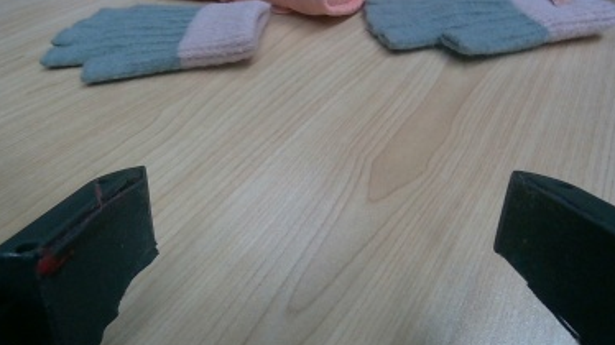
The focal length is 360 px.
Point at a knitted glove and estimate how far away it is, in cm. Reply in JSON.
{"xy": [142, 40], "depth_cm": 25.3}
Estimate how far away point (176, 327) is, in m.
0.120
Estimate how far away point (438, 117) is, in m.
0.192
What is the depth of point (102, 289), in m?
0.070
